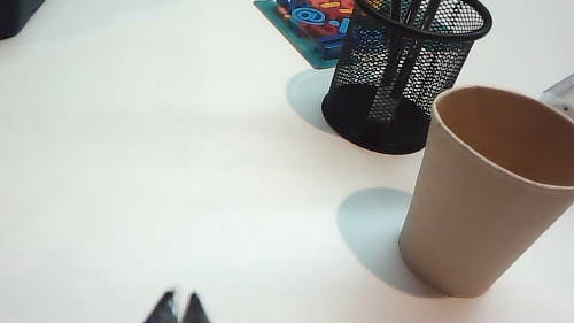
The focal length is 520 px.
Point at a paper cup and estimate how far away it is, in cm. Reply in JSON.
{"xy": [489, 190], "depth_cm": 22.7}
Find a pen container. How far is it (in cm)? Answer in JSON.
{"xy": [404, 63], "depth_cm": 32.6}
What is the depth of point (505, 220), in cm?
23.3
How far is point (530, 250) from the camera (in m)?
0.311
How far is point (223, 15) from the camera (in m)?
0.505
